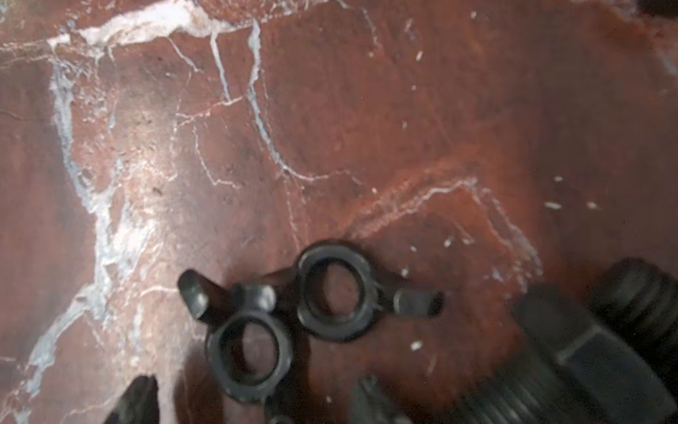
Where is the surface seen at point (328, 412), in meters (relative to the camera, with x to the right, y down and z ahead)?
(-0.004, 0.041, 0.108)

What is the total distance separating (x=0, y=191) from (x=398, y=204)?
10.8 cm

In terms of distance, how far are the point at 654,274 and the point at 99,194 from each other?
0.397 ft

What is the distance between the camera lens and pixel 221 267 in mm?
109

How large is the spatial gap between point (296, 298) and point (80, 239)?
0.196 ft

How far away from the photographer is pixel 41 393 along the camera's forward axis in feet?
0.350

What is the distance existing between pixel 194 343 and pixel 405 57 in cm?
8.4

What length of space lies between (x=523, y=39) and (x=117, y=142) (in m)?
0.106

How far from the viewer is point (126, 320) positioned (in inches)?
4.26

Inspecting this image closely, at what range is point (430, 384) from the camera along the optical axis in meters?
0.108

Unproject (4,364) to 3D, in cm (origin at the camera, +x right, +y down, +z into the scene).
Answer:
(-8.7, 3.8, 10.7)

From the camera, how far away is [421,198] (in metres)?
0.111

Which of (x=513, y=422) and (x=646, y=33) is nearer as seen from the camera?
(x=513, y=422)

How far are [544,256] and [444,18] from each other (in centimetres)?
5.6

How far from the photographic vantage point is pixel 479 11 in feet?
0.374

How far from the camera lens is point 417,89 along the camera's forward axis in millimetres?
113

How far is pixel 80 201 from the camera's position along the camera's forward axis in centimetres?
11.0

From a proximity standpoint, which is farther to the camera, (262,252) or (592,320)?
(262,252)

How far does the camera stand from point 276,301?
0.313 ft

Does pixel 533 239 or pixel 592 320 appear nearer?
pixel 592 320

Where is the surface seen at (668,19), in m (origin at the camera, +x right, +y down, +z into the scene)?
(0.073, -0.042, 0.114)
